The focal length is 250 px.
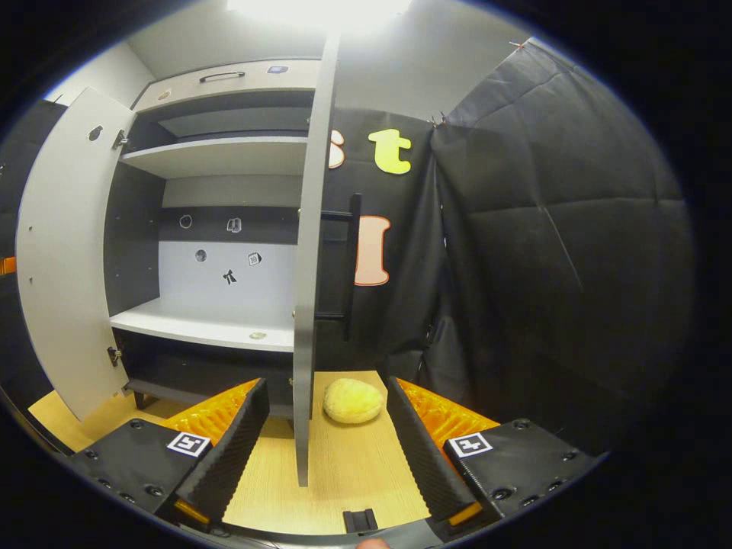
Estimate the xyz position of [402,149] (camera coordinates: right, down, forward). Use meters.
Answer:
(0.178, -0.606, 0.928)

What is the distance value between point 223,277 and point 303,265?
0.532 m

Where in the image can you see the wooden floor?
(335, 480)

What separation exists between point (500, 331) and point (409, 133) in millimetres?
974

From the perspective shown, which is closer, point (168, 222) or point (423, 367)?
point (168, 222)

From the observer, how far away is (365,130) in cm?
89.0

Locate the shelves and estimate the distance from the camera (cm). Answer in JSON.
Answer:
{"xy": [207, 324], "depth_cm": 45.1}

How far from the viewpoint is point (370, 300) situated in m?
0.929

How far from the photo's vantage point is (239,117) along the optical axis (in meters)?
0.466

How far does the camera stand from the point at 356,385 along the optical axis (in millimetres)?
599

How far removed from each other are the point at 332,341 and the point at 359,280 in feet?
0.925

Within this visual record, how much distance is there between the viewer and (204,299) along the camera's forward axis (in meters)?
0.557

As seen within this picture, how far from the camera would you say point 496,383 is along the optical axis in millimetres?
600

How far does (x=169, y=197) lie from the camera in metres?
0.484

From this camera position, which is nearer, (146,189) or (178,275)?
(146,189)

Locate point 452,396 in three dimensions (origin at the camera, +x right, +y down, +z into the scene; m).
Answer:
(0.363, 0.539, 0.821)

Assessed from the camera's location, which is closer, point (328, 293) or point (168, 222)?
point (168, 222)

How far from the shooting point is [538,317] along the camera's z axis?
0.456 m

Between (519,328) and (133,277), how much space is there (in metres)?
0.971
